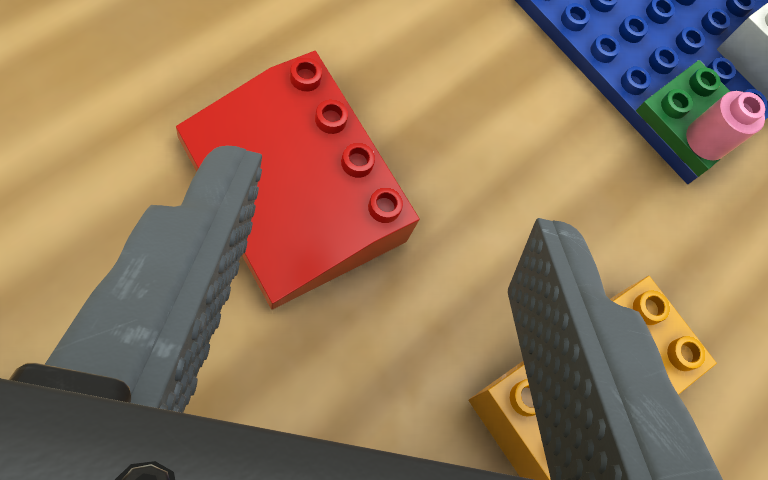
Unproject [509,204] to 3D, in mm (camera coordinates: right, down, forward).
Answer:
(42, -12, 236)

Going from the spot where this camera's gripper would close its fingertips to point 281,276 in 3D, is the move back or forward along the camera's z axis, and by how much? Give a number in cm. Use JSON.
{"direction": "forward", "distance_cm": 5.1}

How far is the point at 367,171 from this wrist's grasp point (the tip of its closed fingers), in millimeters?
56

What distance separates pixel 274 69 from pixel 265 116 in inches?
0.60

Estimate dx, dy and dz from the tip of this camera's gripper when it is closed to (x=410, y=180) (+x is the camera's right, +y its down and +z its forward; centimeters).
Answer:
(0.7, -1.6, 8.0)

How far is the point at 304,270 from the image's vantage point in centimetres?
20.3

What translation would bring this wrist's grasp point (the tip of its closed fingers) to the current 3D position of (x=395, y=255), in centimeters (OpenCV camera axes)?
(0.2, 0.8, 6.9)

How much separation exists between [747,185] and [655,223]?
0.042 metres

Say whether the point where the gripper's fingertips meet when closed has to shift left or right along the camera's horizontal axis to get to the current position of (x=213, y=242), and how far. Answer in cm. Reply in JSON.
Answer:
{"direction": "left", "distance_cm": 2.9}

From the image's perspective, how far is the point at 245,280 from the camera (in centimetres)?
21.1

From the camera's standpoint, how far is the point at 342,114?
0.689 ft

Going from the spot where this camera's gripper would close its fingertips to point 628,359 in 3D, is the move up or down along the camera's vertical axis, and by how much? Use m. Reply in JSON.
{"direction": "down", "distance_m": 0.022}

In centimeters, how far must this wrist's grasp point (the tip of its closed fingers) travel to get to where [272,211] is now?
6.5

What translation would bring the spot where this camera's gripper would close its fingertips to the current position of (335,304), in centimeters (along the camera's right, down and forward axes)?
(-1.6, 2.3, 6.0)

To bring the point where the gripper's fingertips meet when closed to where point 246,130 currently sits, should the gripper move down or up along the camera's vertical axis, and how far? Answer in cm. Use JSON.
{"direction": "up", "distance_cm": 3.0}

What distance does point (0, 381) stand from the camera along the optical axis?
62 millimetres

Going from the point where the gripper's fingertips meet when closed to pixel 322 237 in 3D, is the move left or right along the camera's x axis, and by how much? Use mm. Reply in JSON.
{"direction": "left", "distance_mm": 19}

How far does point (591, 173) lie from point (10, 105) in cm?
18.9

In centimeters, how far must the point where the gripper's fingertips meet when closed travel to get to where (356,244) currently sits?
5.1

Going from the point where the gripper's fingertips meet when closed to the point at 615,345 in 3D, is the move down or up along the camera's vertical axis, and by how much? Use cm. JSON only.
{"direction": "down", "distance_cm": 2.0}
